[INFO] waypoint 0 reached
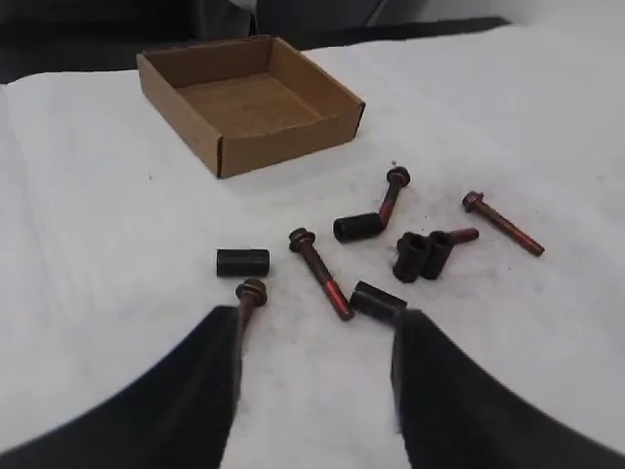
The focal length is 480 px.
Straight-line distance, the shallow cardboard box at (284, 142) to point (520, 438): 35.6 centimetres.
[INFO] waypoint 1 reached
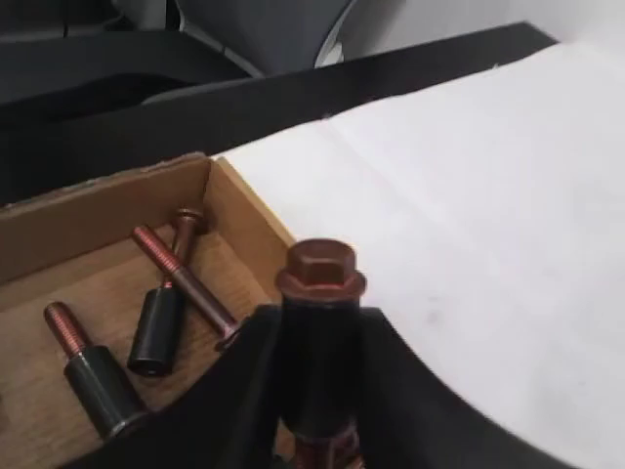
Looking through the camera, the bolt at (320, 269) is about 10.3 centimetres away.
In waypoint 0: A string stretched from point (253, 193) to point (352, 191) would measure 8.3 centimetres.
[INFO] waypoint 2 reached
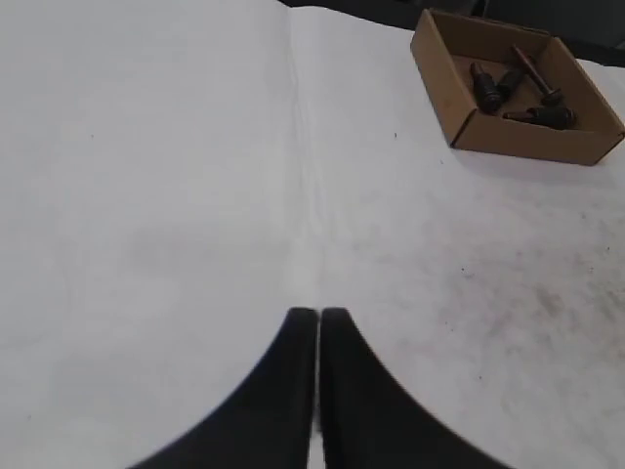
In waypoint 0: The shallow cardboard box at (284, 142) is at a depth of 40.7 centimetres.
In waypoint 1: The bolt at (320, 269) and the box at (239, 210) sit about 14.7 centimetres from each other.
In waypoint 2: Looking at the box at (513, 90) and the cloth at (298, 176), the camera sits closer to the cloth.
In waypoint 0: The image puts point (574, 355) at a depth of 31.0 centimetres.
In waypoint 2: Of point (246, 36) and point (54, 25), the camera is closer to point (54, 25).
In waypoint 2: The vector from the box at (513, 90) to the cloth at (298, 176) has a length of 26.0 centimetres.
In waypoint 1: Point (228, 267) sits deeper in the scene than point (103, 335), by 3.8 centimetres.
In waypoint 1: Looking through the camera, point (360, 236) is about 29.8 centimetres away.
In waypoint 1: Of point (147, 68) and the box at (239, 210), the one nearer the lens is the box at (239, 210).
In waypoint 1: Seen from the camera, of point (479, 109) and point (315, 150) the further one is point (479, 109).
